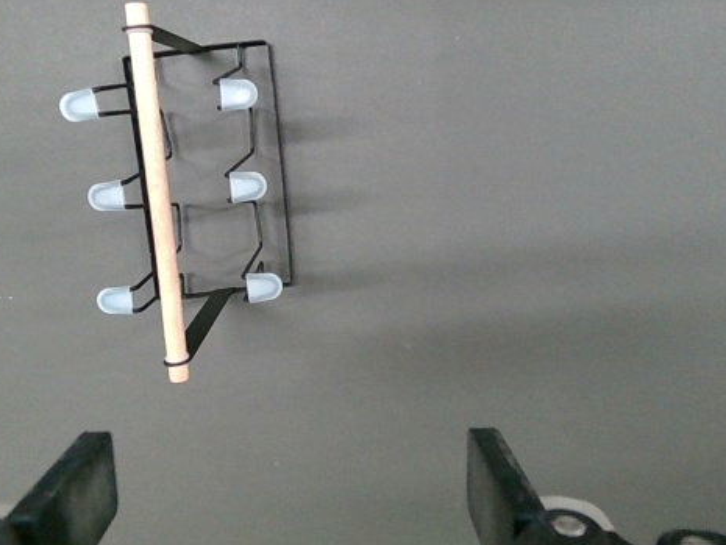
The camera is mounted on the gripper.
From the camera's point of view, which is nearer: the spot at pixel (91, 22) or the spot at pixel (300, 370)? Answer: The spot at pixel (91, 22)
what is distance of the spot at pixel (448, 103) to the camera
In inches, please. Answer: 21.7 inches
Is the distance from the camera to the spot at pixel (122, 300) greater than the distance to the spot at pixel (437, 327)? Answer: No
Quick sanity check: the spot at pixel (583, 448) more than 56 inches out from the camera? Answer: No
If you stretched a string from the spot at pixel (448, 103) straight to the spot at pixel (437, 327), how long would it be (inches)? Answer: 8.4 inches
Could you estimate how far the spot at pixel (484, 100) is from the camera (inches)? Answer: 21.8 inches
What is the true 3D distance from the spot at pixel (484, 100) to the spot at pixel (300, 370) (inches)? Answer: 12.3 inches
